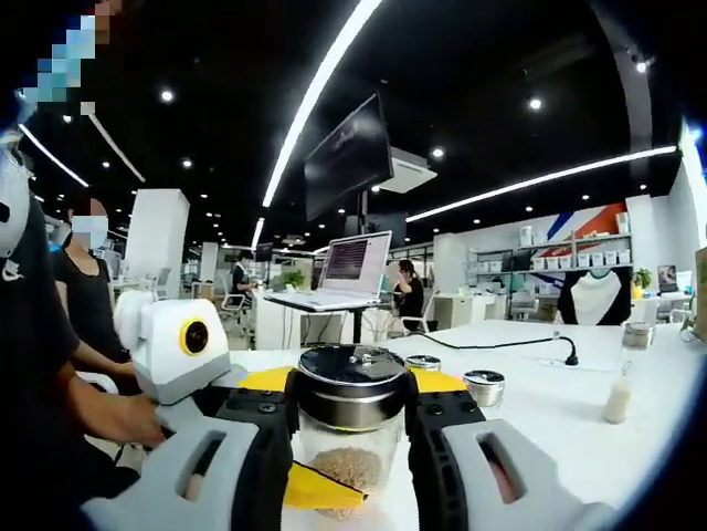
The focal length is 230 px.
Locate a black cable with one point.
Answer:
(508, 344)

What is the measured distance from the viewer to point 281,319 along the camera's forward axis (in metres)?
1.93

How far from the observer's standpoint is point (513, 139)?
233.6cm

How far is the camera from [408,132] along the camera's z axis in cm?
272.4

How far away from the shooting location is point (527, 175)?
10.018 feet

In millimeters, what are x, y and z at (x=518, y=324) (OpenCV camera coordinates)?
(751, 265, 829)

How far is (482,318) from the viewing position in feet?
10.13

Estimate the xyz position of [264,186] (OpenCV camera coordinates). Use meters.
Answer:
(-1.768, -1.613, 4.336)

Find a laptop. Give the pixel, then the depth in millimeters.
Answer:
[357, 266], 856 millimeters

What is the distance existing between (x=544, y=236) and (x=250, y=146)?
587.7cm

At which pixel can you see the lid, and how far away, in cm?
[351,371], 9.3 cm

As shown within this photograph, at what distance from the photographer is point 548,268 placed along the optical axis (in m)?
3.49

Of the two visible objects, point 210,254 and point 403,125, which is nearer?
point 403,125

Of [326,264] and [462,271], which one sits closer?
[326,264]

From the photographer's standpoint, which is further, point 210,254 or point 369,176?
point 210,254

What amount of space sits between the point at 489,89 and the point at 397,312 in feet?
9.12

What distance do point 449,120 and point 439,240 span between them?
3.49m

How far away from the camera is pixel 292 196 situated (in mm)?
4882

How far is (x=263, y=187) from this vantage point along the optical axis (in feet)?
14.35

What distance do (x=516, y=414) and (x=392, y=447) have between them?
253mm
